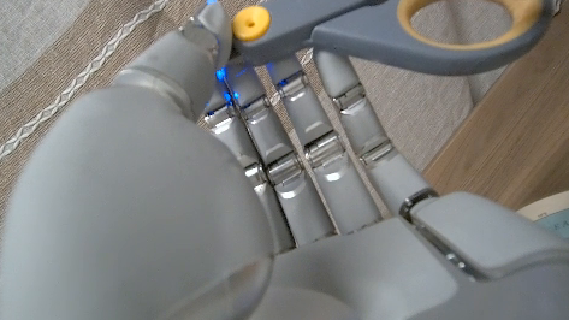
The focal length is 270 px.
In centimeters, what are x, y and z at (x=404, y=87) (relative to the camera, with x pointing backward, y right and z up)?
(-50.9, 22.8, 12.6)

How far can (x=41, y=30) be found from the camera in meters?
0.363

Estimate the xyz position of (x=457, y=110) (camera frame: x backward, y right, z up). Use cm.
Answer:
(-54.0, 34.9, 9.2)

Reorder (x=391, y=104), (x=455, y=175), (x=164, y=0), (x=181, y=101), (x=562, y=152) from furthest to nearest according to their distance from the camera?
(x=391, y=104) > (x=455, y=175) > (x=164, y=0) > (x=562, y=152) > (x=181, y=101)

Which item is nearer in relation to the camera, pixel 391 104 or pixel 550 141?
pixel 550 141

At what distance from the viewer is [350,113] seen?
0.125 meters

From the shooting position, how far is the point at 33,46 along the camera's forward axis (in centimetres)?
36.1

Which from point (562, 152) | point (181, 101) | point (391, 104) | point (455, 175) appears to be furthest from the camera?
point (391, 104)

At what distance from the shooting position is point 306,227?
0.117 m

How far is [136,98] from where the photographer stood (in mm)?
64

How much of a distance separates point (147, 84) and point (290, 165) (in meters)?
0.069

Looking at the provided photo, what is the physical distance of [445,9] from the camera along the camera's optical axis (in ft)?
1.719

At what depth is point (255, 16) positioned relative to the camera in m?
0.107

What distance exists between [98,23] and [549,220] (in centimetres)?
51.1

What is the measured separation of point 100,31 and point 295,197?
0.405 m

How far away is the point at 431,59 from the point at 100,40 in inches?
17.10

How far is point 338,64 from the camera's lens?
0.117m

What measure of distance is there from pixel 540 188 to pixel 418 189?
1.115 ft

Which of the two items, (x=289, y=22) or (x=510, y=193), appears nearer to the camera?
(x=289, y=22)

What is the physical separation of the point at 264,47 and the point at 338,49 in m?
0.030

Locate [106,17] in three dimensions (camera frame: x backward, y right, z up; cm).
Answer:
(-37.7, -24.7, 18.1)

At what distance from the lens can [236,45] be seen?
111 millimetres

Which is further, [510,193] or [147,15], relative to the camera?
[147,15]
